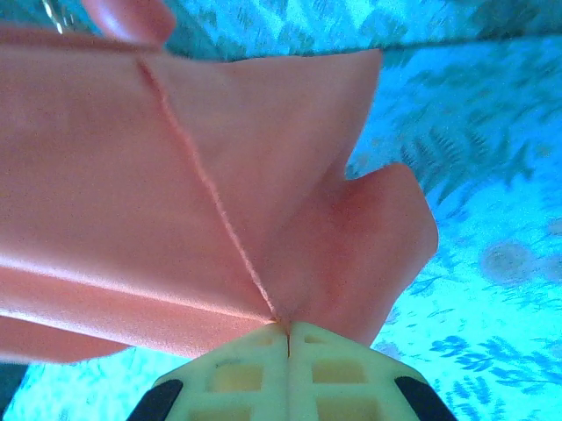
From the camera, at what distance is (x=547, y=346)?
0.910 feet

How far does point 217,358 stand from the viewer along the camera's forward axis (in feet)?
0.235

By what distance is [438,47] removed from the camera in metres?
0.444

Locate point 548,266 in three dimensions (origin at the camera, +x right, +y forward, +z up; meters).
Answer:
(0.233, 0.298, -0.049)

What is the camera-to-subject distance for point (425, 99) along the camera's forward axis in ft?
1.383

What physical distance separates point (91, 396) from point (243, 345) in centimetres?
53.6

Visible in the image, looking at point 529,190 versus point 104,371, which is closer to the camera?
point 529,190

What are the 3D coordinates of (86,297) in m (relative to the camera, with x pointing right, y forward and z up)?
(-0.073, 0.127, -0.033)

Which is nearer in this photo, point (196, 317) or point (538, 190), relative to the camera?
point (196, 317)

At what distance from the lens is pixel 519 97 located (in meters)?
0.369

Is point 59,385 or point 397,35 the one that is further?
point 59,385

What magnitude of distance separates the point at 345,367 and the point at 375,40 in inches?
20.16

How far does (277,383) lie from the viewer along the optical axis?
62mm

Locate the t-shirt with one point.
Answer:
[133, 194]

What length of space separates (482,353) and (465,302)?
44 mm

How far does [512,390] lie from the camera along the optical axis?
10.89 inches

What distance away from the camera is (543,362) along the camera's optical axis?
0.275m

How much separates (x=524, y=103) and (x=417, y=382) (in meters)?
0.409
